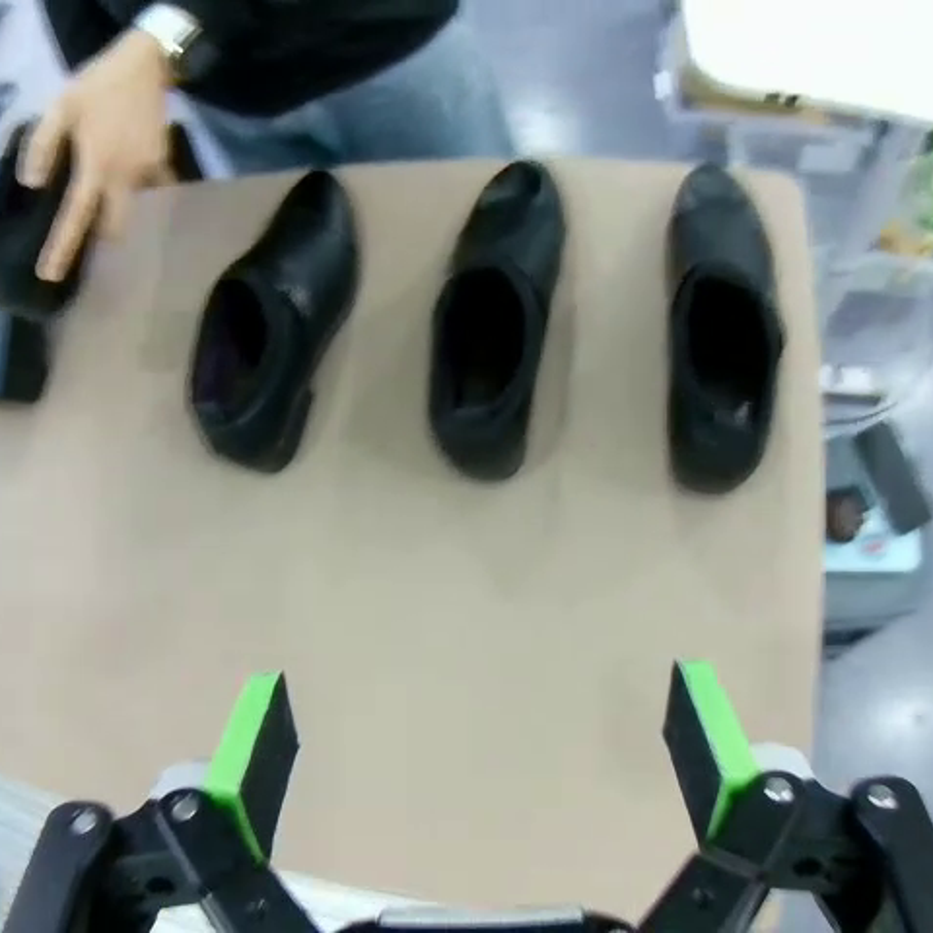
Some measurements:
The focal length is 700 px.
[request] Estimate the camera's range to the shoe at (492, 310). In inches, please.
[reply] approximately 19.0 inches
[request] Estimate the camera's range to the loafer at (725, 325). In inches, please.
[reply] approximately 17.6 inches
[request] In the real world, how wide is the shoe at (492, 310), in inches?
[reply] approximately 2.9 inches
